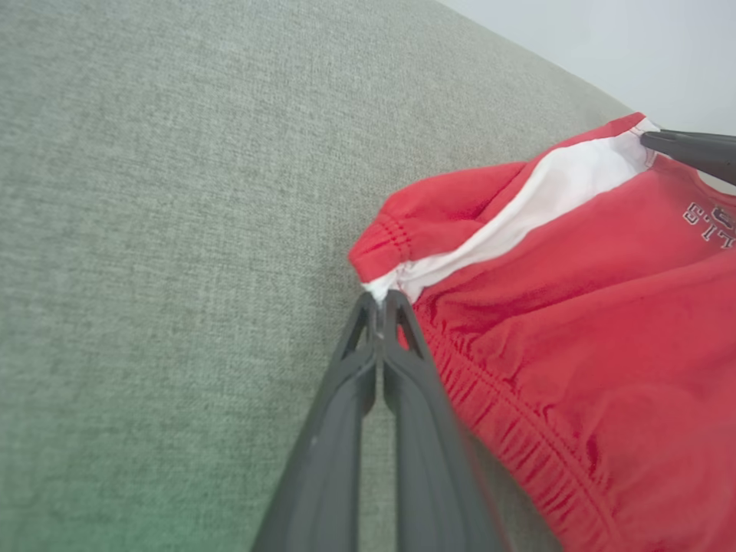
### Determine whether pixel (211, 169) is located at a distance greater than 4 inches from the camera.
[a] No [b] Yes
b

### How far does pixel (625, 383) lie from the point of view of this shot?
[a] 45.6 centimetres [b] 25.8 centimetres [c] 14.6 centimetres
c

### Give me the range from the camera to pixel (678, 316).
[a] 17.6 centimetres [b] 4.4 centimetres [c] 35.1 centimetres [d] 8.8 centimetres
a

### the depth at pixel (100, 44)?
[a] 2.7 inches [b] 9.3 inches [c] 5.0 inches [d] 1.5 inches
c

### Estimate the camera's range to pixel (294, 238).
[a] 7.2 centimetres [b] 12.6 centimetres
b

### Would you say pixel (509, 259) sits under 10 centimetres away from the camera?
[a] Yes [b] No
b

